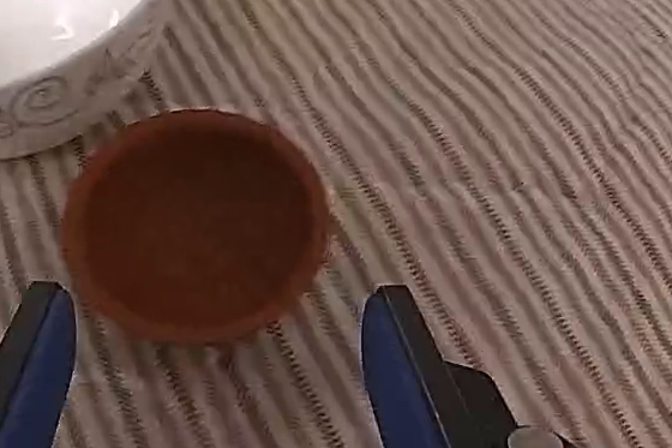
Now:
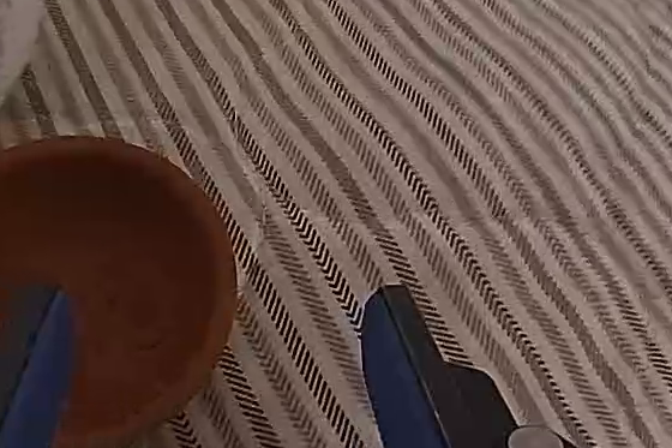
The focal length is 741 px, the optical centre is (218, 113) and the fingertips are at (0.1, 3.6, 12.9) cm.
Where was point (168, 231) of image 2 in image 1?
[274, 180]
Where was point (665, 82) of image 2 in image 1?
[652, 92]
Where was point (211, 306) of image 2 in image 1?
[306, 239]
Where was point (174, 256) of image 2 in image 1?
[278, 199]
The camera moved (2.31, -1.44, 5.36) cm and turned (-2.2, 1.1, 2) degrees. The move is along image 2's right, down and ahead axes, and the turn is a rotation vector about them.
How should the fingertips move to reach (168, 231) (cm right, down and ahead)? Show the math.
Same point in image 1: (274, 180)
Lens distortion: small
With the camera's turn undone = (274, 180) rotated by (2.2, -1.1, -2) degrees = (261, 150)
Shift in x = 261 - 168 = 93 px
Pixels from centre = 261 - 218 = 43 px
Depth = (focal length * move right - pixels from centre * move ahead) / shift = (741 * 2.31 - 43 * 5.36) / 93 = (1711.71 - 230.48) / 93 = 1481.23 / 93 = 15.9 cm
Right of the camera = (x - centre x) * depth / focal length = (168 - 218) * 15.9 / 741 = -1.1 cm
Down from the camera = (y - centre y) * depth / focal length = (231 - 113) * 15.9 / 741 = 2.5 cm
From the fingertips = (right, down, depth) - fingertips = (-1.1, 2.5, 15.9) - (0.1, 3.6, 12.9) = (-1.2, -1.1, 3.0) cm
Between the fingers? no
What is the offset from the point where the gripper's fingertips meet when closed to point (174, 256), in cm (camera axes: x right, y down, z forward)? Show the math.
Same point in image 1: (278, 199)
Lens distortion: small
With the camera's turn undone = (278, 199) rotated by (2.2, -1.1, -2) degrees = (266, 168)
Shift in x = 266 - 174 = 92 px
Pixels from centre = 266 - 218 = 48 px
Depth = (focal length * move right - pixels from centre * move ahead) / shift = (741 * 2.31 - 48 * 5.36) / 92 = (1711.71 - 257.28) / 92 = 1454.43 / 92 = 15.8 cm
Right of the camera = (x - centre x) * depth / focal length = (174 - 218) * 15.8 / 741 = -0.9 cm
Down from the camera = (y - centre y) * depth / focal length = (256 - 113) * 15.8 / 741 = 3.0 cm
From the fingertips = (right, down, depth) - fingertips = (-0.9, 3.0, 15.8) - (0.1, 3.6, 12.9) = (-1.0, -0.6, 2.9) cm
Between the fingers? no
